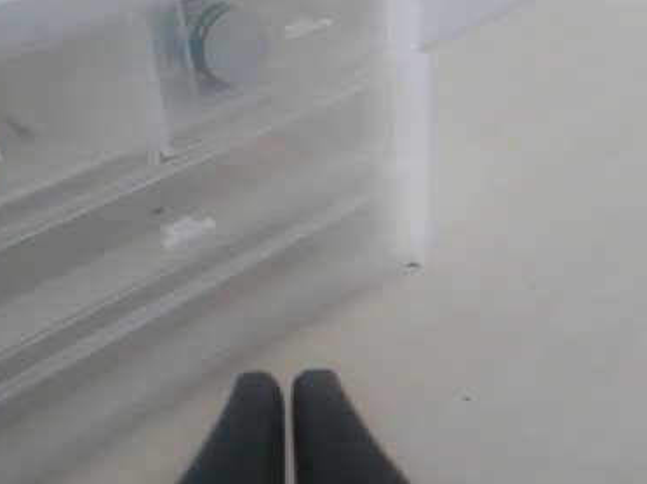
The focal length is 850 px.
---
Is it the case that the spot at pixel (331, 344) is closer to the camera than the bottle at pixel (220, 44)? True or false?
false
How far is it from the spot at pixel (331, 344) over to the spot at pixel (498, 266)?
12.3 cm
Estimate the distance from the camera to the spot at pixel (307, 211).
46.8 cm
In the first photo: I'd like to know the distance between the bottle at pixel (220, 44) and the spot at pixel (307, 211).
11.7 cm
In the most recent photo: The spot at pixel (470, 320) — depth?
49.4 cm
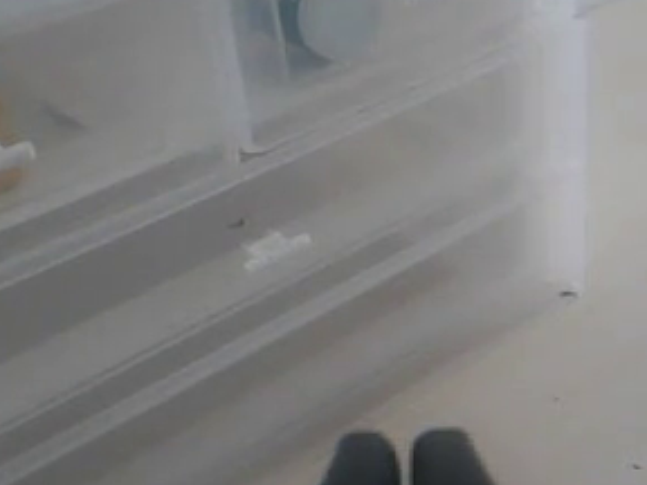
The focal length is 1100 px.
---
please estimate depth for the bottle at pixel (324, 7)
39.1 cm
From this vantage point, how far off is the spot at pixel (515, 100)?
46.3 cm
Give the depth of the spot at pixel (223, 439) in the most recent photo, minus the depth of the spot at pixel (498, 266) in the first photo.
-8.9 cm
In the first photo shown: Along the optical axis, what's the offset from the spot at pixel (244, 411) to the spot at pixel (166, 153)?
28.6 cm
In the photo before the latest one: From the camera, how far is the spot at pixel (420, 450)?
41.8 cm
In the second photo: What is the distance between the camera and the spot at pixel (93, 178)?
37.1 cm
